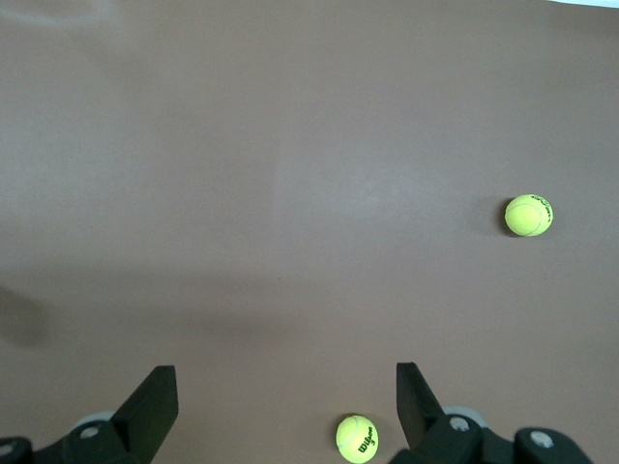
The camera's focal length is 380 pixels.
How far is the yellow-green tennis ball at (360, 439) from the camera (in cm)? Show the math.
Physical span ≈ 6.5 cm
Edge pixels: (336, 439), (377, 439)
Span in the image = 377 − 336 = 41 px
Distance = focal length × physical span ÷ span in the image = 380 × 6.5 ÷ 41 = 60.2 cm
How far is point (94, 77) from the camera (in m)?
0.62
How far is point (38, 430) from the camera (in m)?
0.64
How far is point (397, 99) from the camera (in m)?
0.62
